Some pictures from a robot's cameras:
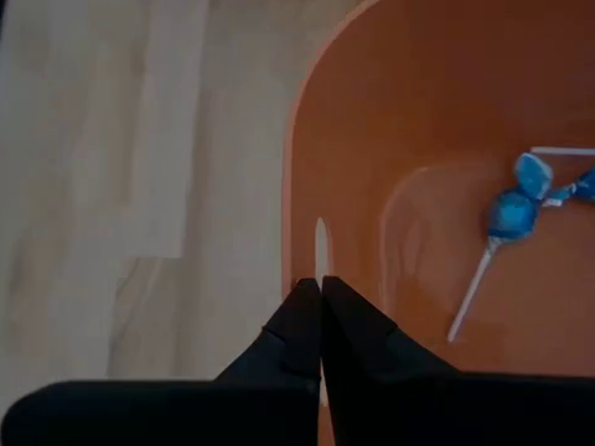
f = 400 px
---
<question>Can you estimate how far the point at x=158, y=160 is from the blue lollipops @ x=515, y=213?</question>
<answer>about 210 mm</answer>
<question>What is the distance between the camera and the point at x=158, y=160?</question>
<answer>about 262 mm</answer>
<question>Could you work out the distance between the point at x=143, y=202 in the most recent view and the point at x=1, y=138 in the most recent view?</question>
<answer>about 147 mm</answer>
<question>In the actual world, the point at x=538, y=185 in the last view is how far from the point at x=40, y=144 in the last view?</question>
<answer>about 324 mm</answer>
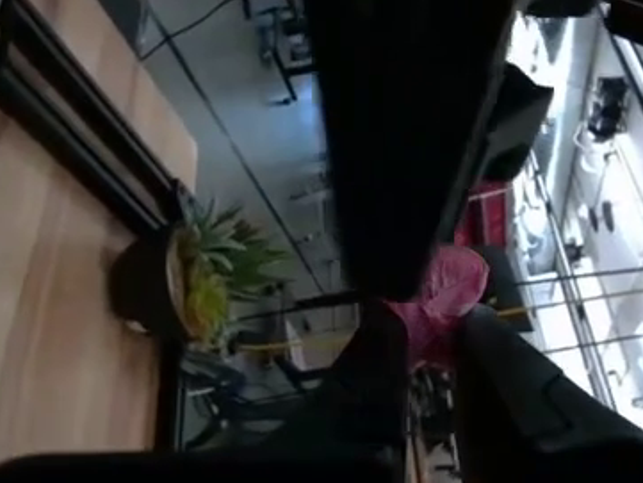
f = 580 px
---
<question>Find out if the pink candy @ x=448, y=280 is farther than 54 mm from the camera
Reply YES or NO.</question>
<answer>YES</answer>
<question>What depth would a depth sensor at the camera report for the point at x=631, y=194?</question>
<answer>about 4198 mm</answer>
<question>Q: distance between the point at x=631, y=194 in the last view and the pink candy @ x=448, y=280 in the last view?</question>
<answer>about 4720 mm</answer>
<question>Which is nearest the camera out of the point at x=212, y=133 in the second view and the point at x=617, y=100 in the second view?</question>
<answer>the point at x=212, y=133 in the second view</answer>
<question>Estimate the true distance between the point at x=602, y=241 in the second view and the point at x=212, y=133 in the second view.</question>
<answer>about 3121 mm</answer>
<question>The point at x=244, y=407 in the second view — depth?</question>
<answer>about 2751 mm</answer>
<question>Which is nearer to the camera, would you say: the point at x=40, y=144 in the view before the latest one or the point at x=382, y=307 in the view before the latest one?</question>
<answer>the point at x=382, y=307 in the view before the latest one</answer>
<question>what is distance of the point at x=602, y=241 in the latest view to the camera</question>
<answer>about 4409 mm</answer>
